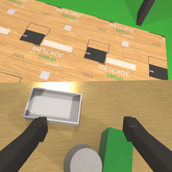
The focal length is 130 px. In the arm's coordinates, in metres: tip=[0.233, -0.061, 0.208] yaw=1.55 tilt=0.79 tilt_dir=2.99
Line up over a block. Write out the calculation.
Block: at (115, 151)
Spot straight below the gripper: (76, 139)
Error right in the image ~ 0.053 m
Error up in the image ~ -0.022 m
Image right, in the arm's axes = (cos(yaw), sin(yaw)) = (cos(1.55), sin(1.55)) = (0.021, 1.000)
Image up, in the arm's axes = (-sin(yaw), cos(yaw)) = (-1.000, 0.021)
Move = error right * image right + error up * image up = 0.053 * (0.021, 1.000) + (-0.022) * (-1.000, 0.021) = (0.023, 0.053) m
New position = tip + move = (0.233, -0.061) + (0.023, 0.053) = (0.256, -0.008) m
Distance to move = sqrt(0.023**2 + 0.053**2) = 0.058 m
Lined up before moving (within 0.02 m)? 0.058 >= 0.02, so no
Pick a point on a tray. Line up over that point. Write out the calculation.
Tray: at (54, 106)
Spot straight below the gripper: (76, 139)
Error right in the image ~ -0.045 m
Error up in the image ~ 0.061 m
Image right, in the arm's axes = (cos(yaw), sin(yaw)) = (cos(1.55), sin(1.55)) = (0.021, 1.000)
Image up, in the arm's axes = (-sin(yaw), cos(yaw)) = (-1.000, 0.021)
Move = error right * image right + error up * image up = -0.045 * (0.021, 1.000) + 0.061 * (-1.000, 0.021) = (-0.062, -0.044) m
New position = tip + move = (0.233, -0.061) + (-0.062, -0.044) = (0.171, -0.105) m
Distance to move = sqrt((-0.062)**2 + (-0.044)**2) = 0.076 m
Lined up before moving (within 0.02 m)? 0.076 >= 0.02, so no
